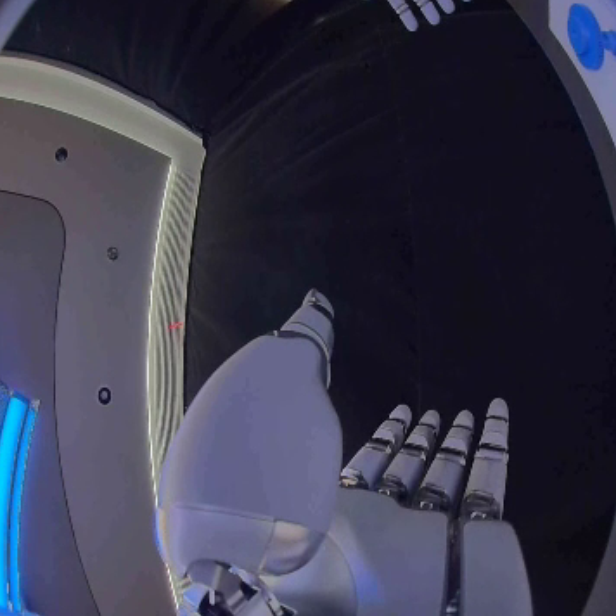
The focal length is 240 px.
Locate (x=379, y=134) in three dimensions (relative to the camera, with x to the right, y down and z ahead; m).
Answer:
(0.216, -0.448, 0.662)

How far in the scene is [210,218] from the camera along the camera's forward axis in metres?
1.270

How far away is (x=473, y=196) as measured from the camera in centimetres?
47.2

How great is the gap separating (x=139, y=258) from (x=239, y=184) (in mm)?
706

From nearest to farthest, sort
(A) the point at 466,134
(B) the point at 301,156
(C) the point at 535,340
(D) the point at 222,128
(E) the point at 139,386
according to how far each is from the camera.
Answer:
1. (C) the point at 535,340
2. (A) the point at 466,134
3. (B) the point at 301,156
4. (E) the point at 139,386
5. (D) the point at 222,128

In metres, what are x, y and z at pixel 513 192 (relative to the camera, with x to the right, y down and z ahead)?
(0.474, -0.241, 0.409)

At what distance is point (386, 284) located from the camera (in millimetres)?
589

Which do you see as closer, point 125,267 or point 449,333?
point 449,333

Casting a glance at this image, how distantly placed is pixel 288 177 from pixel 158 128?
126.0cm

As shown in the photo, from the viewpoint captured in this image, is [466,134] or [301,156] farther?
[301,156]

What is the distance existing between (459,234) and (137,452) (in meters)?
1.600

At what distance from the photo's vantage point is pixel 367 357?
23.36 inches

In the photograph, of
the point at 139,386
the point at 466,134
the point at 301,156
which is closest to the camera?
the point at 466,134

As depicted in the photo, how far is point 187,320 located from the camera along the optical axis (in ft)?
4.206

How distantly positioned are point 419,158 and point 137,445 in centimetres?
161.7

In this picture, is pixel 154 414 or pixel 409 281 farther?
pixel 154 414

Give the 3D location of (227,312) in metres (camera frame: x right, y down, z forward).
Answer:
(-0.358, 0.009, 1.023)

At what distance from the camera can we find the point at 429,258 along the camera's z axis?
1.727 feet

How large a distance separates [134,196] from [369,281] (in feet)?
4.913

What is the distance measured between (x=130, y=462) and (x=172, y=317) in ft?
2.325

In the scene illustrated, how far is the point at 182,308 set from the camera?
1.310m

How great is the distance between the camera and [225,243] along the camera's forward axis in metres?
1.115

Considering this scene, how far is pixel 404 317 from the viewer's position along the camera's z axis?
0.548 meters
